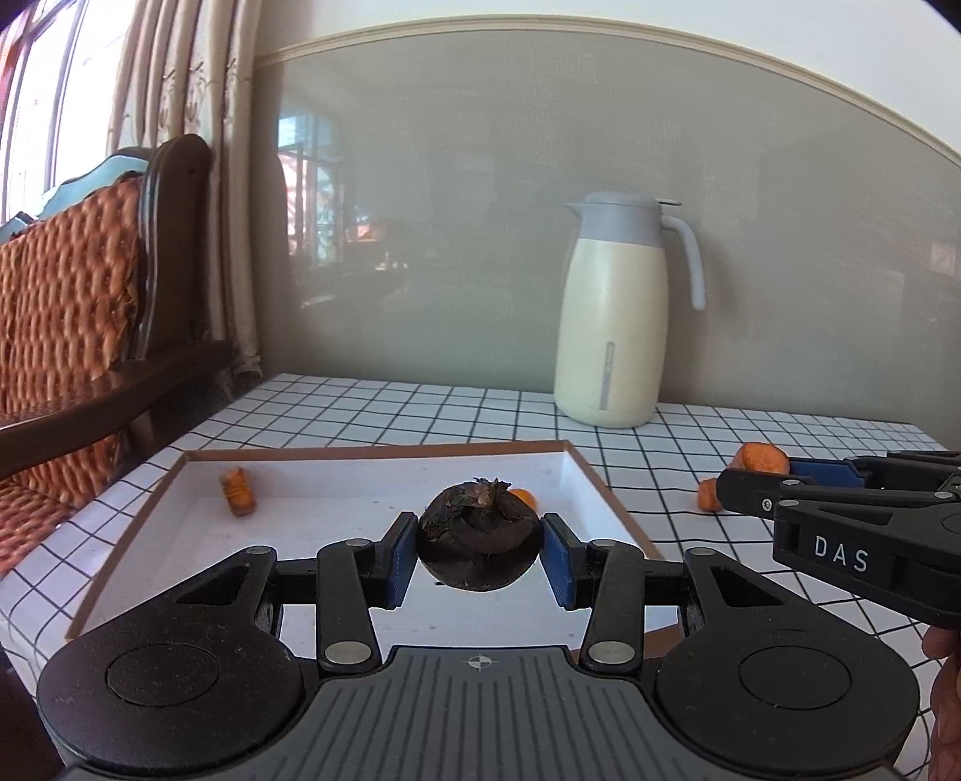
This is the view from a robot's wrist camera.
Edge to edge, how wide is the dark fruit at (x=478, y=535) in m? Reply in plain English.
Answer: Side to side, the width of the dark fruit at (x=478, y=535) is about 0.04 m.
I want to know how far the white tray at (x=315, y=497) is from the camera. Give it in m. Reply in plain English.
Answer: The depth of the white tray at (x=315, y=497) is 0.35 m.
Compute the norm of the vector from the jug at (x=612, y=337) to the dark fruit at (x=478, y=535). Give it in m. Reply in plain English.
Answer: The distance from the jug at (x=612, y=337) to the dark fruit at (x=478, y=535) is 0.39 m.
What's the depth to the dark fruit at (x=478, y=535) in m? Reply in plain English.
Answer: Looking through the camera, the dark fruit at (x=478, y=535) is about 0.13 m away.
